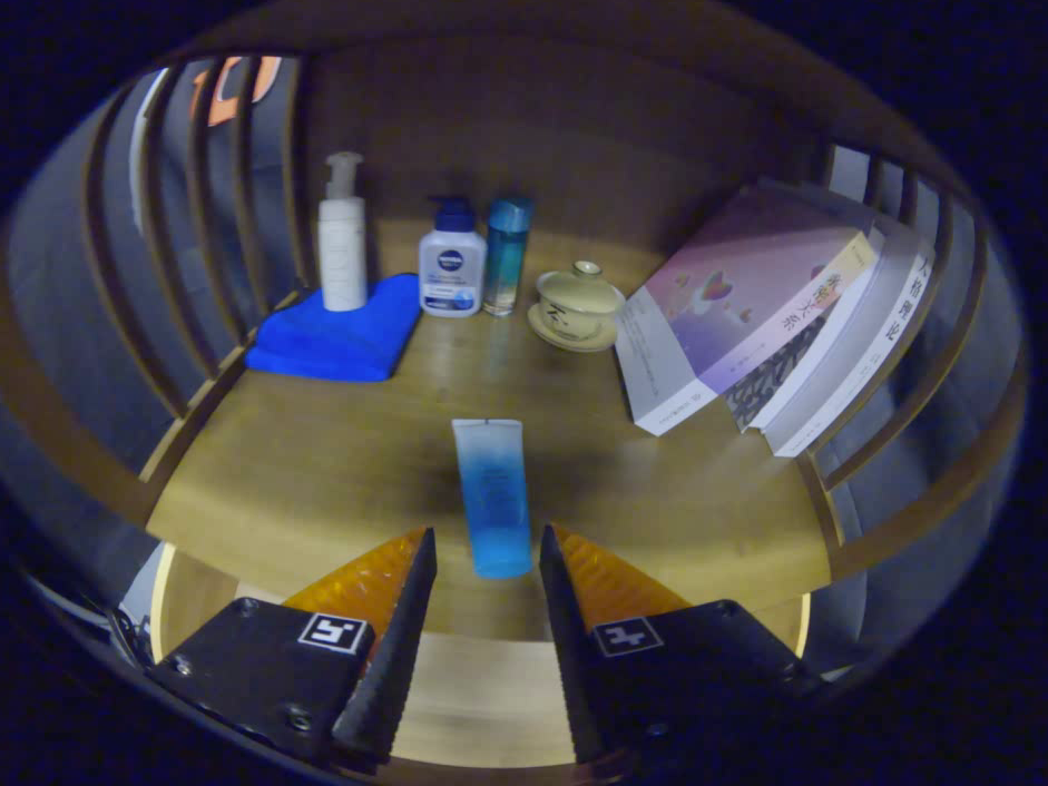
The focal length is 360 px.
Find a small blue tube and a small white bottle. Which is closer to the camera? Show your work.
Small blue tube: at (497, 509), depth ≈ 17.8 cm
Small white bottle: at (452, 247), depth ≈ 28.4 cm
Comparison: 17.8 < 28.4
Closer to the camera: small blue tube
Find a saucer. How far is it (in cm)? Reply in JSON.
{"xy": [601, 339], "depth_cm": 31.5}
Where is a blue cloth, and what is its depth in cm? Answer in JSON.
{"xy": [324, 344], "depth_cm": 26.8}
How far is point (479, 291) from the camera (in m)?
0.332
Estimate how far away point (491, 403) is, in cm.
26.9
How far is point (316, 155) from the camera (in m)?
0.240
